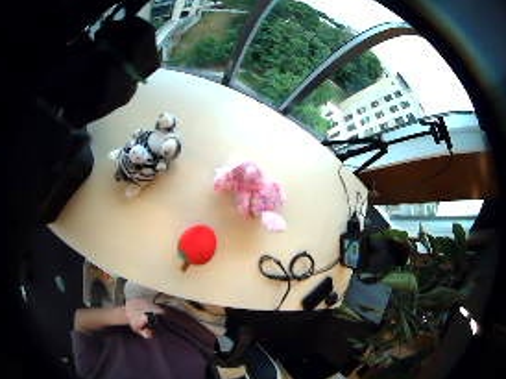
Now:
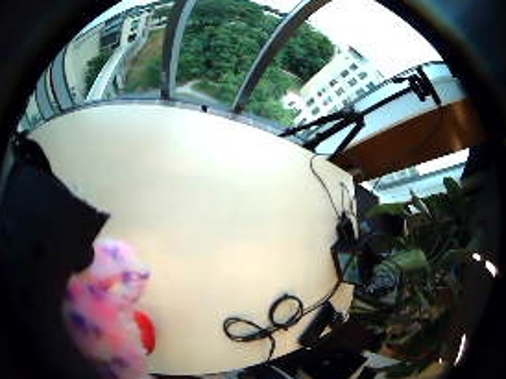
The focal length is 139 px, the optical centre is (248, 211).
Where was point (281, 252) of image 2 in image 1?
[308, 221]
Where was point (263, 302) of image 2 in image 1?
[289, 252]
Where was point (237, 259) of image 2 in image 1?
[282, 214]
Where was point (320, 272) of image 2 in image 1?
[329, 247]
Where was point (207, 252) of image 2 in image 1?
hidden
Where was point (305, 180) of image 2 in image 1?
[332, 179]
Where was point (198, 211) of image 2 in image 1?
[268, 175]
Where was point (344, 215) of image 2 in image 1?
[355, 214]
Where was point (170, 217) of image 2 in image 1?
hidden
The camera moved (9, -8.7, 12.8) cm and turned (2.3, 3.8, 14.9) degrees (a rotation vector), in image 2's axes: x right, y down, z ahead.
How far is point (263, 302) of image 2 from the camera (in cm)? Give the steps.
In image 1: (289, 252)
Lens distortion: too large to triangulate
Depth ≈ 25.5 cm
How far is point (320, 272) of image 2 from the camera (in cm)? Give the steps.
In image 1: (329, 247)
Lens distortion: too large to triangulate
Depth ≈ 32.4 cm
